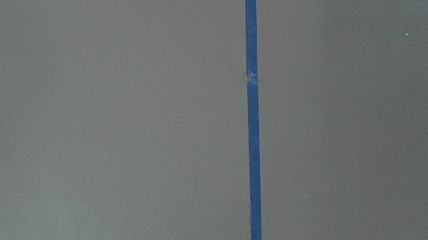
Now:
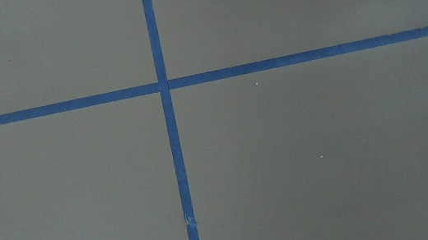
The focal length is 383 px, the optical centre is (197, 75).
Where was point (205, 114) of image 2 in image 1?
out of view
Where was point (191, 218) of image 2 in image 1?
[253, 74]
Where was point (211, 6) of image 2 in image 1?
out of view
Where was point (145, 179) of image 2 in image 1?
[211, 26]
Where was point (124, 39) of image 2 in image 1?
out of view
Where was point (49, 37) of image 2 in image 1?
out of view
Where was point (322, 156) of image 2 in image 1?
[406, 34]
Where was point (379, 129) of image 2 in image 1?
out of view
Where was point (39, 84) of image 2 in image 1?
out of view
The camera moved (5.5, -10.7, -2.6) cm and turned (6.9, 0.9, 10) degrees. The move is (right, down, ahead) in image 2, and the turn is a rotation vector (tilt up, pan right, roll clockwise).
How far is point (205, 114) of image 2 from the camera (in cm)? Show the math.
Same point in image 1: out of view, so can't triangulate
Estimated depth ≈ 38.4 cm
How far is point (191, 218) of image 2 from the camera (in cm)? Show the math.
Same point in image 1: (253, 74)
Lens distortion: small
With the camera's turn undone = (253, 74) rotated by (-6.9, -0.9, -10) degrees = (250, 111)
Parallax in y = 111 - 218 = -107 px
Pixels from centre = 111 - 75 = 36 px
Depth = (focal length × move down - pixels from centre × move ahead) / parallax = (383 × (-10.7) - 36 × (-2.6)) / (-107) = (-4098.1 - (-93.6)) / (-107) = -4004.5 / (-107) = 37.4 cm
